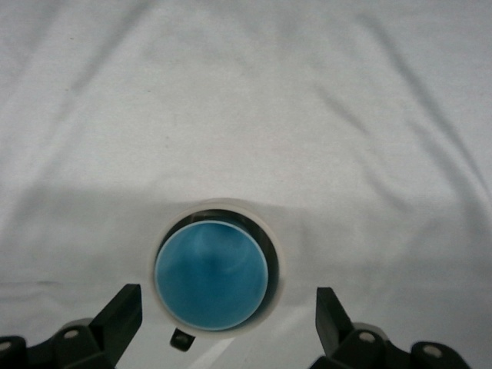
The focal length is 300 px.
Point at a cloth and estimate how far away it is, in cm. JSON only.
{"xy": [337, 114], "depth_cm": 27.8}
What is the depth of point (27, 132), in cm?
28.0
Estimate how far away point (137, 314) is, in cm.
14.5
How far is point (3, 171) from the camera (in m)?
0.28
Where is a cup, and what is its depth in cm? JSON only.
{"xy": [212, 303], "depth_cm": 20.8}
